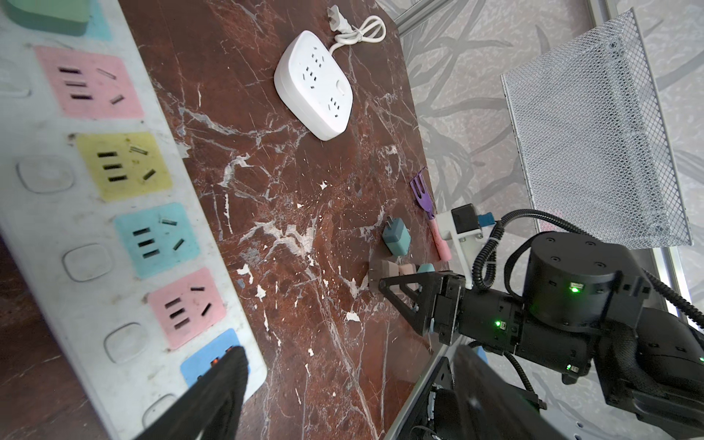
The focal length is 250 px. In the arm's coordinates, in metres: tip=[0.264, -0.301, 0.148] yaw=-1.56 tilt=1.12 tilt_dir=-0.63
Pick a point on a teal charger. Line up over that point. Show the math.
Teal charger: pixel (397, 237)
Going straight down, the gripper lands at: (215, 343)
Offset right in the image ~ 0.253 m
Offset up in the image ~ 0.120 m
Image right, in the arm's axes = (cos(yaw), sin(yaw)) = (cos(-1.56), sin(-1.56)) = (0.011, -1.000)
Image up, in the arm's axes = (-sin(yaw), cos(yaw)) = (1.000, 0.011)
Move = offset right * image right + offset up * image up = 0.253 * (0.011, -1.000) + 0.120 * (1.000, 0.011) = (0.123, -0.252) m
New position = tip + move = (0.264, -0.301) + (0.123, -0.252) = (0.387, -0.553) m
Length of the move = sqrt(0.123**2 + (-0.252)**2) = 0.280 m
Lined up before moving (within 0.02 m)? 0.280 >= 0.02, so no
